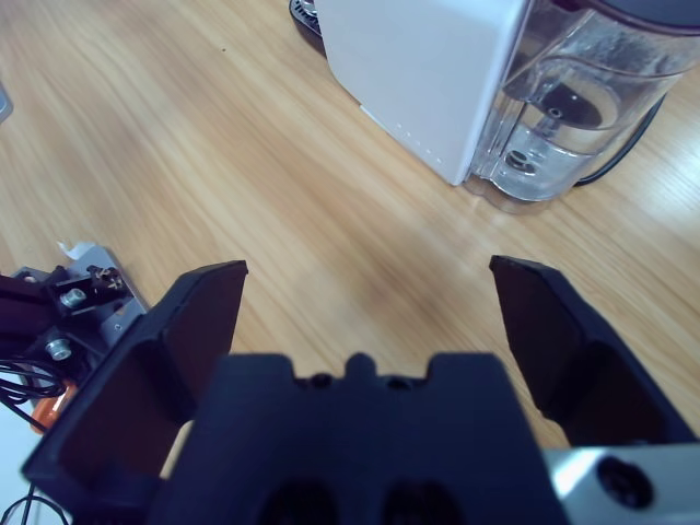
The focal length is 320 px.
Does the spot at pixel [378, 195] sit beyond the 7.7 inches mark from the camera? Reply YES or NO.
YES
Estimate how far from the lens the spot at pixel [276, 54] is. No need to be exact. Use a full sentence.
Along the camera's viewing axis, the spot at pixel [276, 54] is 13 inches out.
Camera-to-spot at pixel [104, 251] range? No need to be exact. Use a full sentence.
The spot at pixel [104, 251] has a depth from the camera of 12 inches.
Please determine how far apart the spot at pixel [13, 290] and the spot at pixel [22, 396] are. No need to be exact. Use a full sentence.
Measured point to point, the spot at pixel [13, 290] and the spot at pixel [22, 396] are 3 inches apart.
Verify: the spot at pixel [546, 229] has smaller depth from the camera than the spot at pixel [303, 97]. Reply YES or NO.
YES
